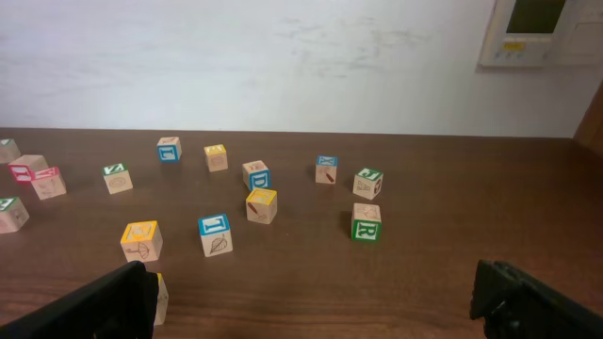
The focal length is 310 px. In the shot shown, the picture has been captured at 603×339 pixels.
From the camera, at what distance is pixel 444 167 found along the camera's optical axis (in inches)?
20.33

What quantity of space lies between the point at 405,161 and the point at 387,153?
40 mm

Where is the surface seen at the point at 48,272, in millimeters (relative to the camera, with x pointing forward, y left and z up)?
(308, 255, -106)

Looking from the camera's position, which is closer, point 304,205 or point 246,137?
point 304,205

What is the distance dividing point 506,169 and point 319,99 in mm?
349

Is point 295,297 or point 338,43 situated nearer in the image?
point 295,297

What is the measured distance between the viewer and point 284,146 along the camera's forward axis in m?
0.576

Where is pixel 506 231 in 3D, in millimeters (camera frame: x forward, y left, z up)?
(376, -257, -78)

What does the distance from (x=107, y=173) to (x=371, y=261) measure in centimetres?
36.6

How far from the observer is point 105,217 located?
0.385 metres

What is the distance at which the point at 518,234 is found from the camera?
37.1 cm

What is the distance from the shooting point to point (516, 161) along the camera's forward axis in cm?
53.8

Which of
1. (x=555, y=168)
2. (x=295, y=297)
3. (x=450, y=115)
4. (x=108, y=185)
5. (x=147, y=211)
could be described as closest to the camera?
(x=295, y=297)

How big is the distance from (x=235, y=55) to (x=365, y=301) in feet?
1.522

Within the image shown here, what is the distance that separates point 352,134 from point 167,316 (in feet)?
1.555

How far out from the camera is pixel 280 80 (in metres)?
0.580

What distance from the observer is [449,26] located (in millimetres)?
535

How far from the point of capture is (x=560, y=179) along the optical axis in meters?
0.485

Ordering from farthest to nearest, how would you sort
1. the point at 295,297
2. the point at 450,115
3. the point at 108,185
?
the point at 450,115 → the point at 108,185 → the point at 295,297

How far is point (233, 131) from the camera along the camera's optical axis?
63.0cm

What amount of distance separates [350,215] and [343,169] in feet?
0.388

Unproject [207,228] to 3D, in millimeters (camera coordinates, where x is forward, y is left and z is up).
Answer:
(325, 97, -64)

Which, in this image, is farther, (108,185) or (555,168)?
(555,168)
